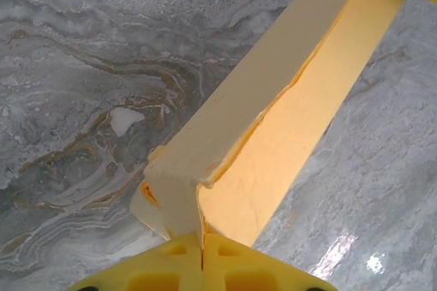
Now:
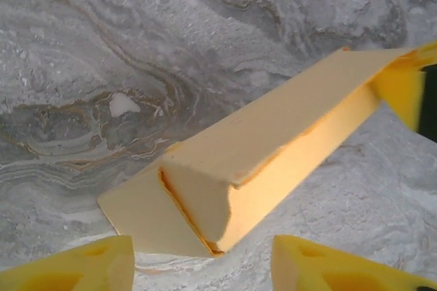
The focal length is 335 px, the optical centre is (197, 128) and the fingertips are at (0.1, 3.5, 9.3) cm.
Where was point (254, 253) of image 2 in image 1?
[318, 216]
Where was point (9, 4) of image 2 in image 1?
out of view
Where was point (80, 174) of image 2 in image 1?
[110, 210]
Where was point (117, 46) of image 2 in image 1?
[95, 58]
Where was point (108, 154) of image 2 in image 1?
[129, 177]
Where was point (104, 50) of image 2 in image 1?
[83, 69]
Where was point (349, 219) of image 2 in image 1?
[413, 137]
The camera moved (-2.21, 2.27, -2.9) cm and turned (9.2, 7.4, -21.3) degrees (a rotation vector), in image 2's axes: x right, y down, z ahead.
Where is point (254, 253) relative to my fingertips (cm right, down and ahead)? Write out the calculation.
Match in image 1: (318, 216)
Lens distortion: small
Without the rotation = (318, 216) rotated by (-9.2, -7.4, 21.3) degrees = (227, 304)
Shift in y = 304 - 253 = 51 px
Pixels from centre = 304 - 128 = 176 px
Depth = (focal length * move down - pixels from centre * move ahead) / shift = (335 * 2.27 - 176 * (-2.9)) / 51 = (760.45 - (-510.4)) / 51 = 1270.85 / 51 = 24.9 cm
Right of the camera = (x - centre x) * depth / focal length = (254 - 197) * 24.9 / 335 = 4.2 cm
Down from the camera = (y - centre y) * depth / focal length = (253 - 128) * 24.9 / 335 = 9.3 cm
Offset = (right, down, depth) - fingertips = (4.2, 9.3, 24.9) - (0.1, 3.5, 9.3) = (4.1, 5.8, 15.6) cm
Would closing now pinch that exact spot? no
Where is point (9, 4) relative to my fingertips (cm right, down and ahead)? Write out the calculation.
Match in image 1: out of view, so can't triangulate
Depth ~ 22.7 cm
Right of the camera ~ -12.9 cm
Down from the camera ~ -8.5 cm
Offset = (right, down, depth) - fingertips = (-12.9, -8.5, 22.7) - (0.1, 3.5, 9.3) = (-13.0, -12.0, 13.4) cm
Would closing now pinch that exact spot? no
